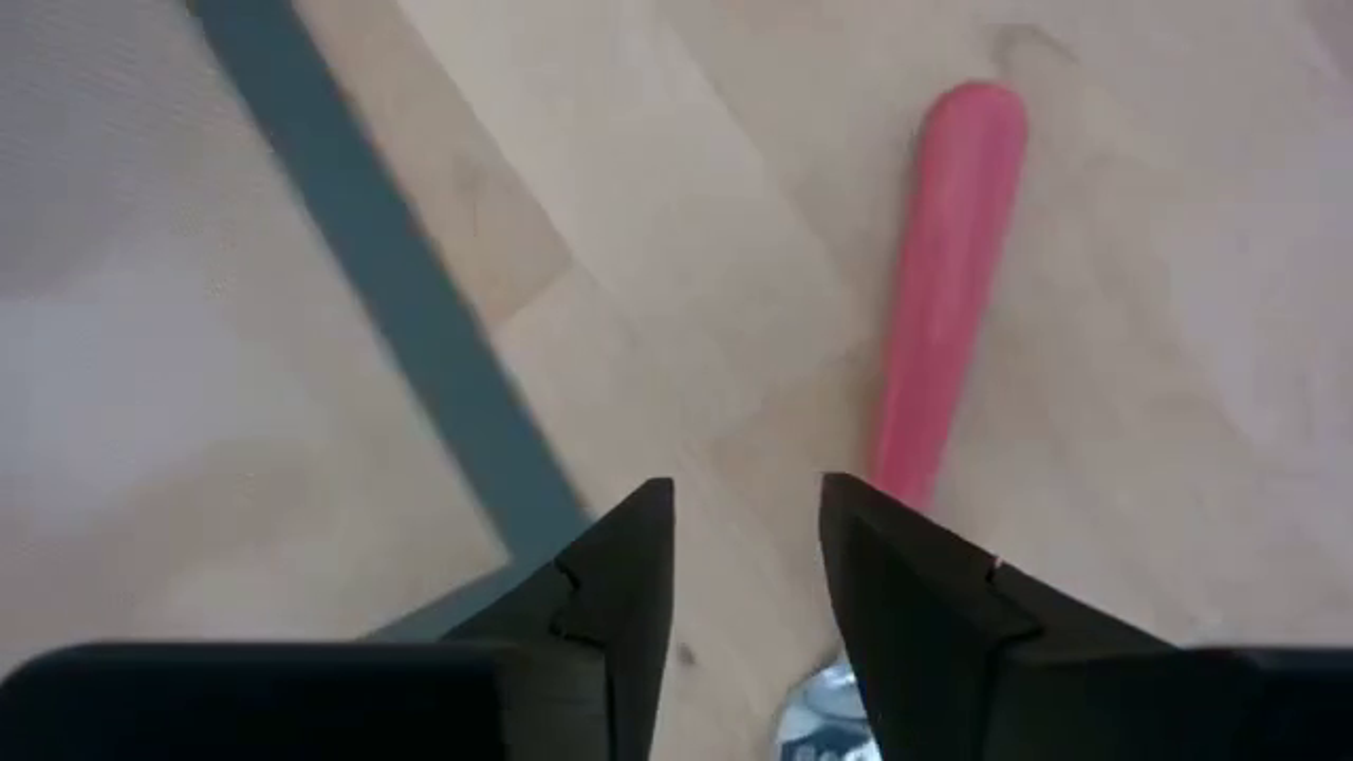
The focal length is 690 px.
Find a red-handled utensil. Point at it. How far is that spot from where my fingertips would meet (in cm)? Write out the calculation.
Where the fingertips would meet: pixel (745, 501), depth ≈ 10.9 cm
Red-handled utensil: pixel (941, 299), depth ≈ 13.8 cm
Forward = object depth − fingertip depth = 13.8 − 10.9 = 2.9 cm
Right of the fingertips ≈ 4.2 cm
Down from the fingertips ≈ -3.6 cm
Distance = √(forward² + right² + down²) = √(2.9² + 4.2² + (-3.6)²) = 6.2 cm
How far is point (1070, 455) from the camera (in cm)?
14.5
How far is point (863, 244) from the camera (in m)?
0.14
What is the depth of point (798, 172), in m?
0.14
